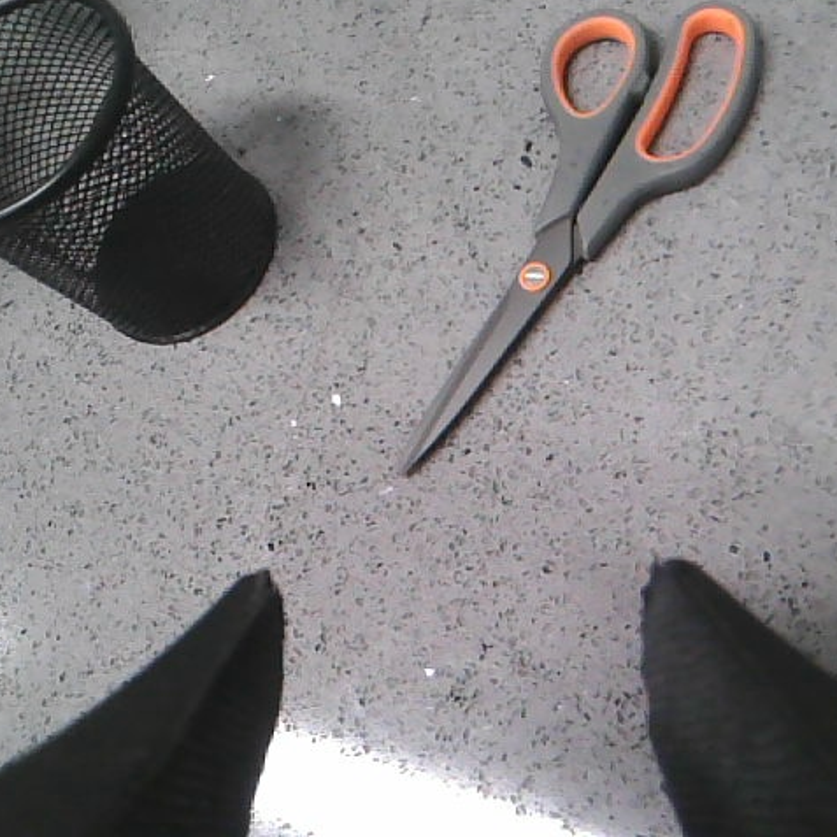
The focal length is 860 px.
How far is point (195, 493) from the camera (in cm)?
30.9
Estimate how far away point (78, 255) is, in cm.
27.4
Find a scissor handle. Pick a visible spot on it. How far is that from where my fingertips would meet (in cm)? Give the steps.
Where the fingertips would meet: at (476, 630), depth: about 11.7 cm
Scissor handle: at (637, 174), depth: about 28.9 cm
Forward = object depth - fingertip depth = 28.9 - 11.7 = 17.2 cm
Right of the fingertips: about 5.5 cm
Down from the fingertips: about -10.7 cm
Distance = sqrt(forward^2 + right^2 + down^2) = sqrt(17.2^2 + 5.5^2 + (-10.7)^2) = 21.0 cm
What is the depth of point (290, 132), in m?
0.357
